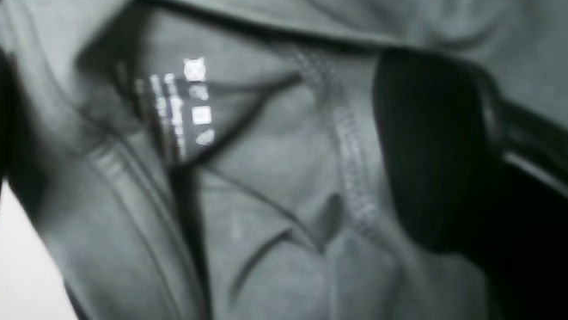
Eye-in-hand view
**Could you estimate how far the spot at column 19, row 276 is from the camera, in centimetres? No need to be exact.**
22 cm

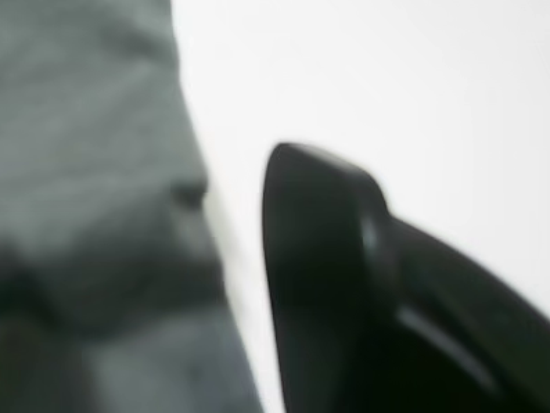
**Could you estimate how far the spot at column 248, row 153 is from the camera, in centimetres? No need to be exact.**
17 cm

